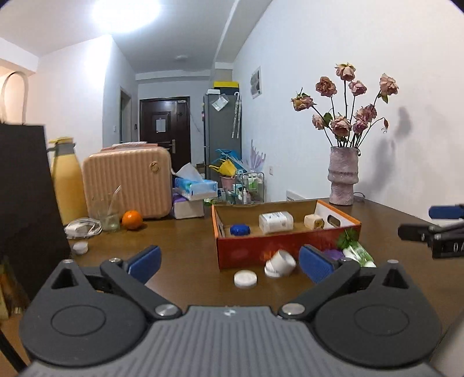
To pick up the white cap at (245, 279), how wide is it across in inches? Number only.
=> 1.6
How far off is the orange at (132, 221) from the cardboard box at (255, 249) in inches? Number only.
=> 14.9
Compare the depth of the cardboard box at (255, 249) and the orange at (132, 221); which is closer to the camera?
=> cardboard box
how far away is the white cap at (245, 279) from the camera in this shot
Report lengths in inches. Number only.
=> 14.0
